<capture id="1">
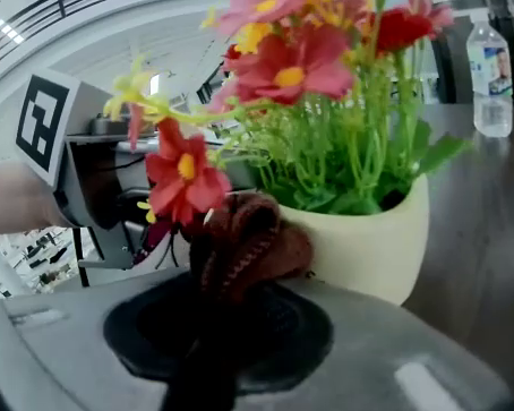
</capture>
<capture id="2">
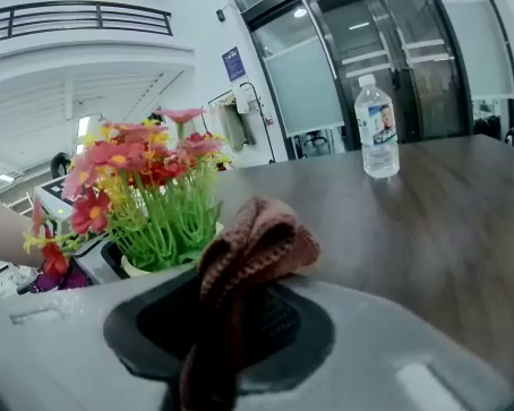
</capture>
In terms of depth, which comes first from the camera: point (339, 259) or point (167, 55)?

It's point (339, 259).

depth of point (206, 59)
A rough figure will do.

The depth is 2.0 m.

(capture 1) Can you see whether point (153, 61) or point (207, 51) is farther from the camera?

I think point (207, 51).

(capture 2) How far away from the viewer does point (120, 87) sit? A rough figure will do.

It's 2.1 m away.

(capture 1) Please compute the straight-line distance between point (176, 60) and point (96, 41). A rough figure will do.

About 2.4 m apart.

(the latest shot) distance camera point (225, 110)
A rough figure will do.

1.9 m.

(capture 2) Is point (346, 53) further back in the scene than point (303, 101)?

nope

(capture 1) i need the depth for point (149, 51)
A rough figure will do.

I'd estimate 1.8 m.

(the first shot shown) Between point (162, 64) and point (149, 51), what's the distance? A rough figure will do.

I'd say 0.8 m.

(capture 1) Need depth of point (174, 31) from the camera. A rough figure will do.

Roughly 1.7 m from the viewpoint.

